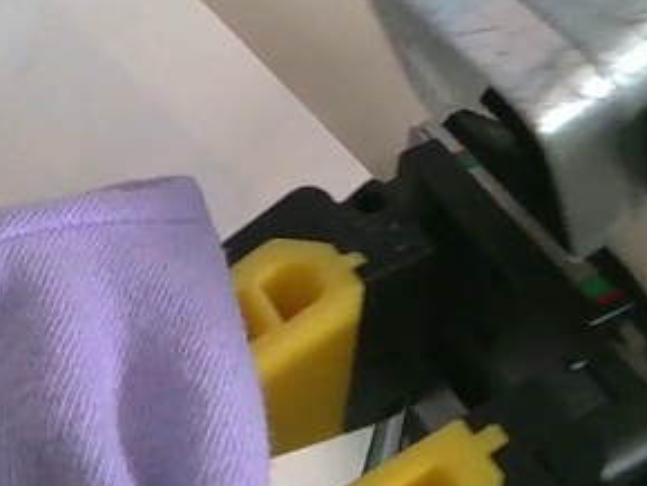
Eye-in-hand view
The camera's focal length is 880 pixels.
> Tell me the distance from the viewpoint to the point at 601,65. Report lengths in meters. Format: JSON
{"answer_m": 0.100}
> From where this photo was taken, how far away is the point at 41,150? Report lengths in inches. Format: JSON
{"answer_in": 16.6}
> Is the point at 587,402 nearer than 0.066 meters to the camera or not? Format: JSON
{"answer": false}
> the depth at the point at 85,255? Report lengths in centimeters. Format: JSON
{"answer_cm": 7.4}
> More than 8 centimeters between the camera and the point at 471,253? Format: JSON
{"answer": true}
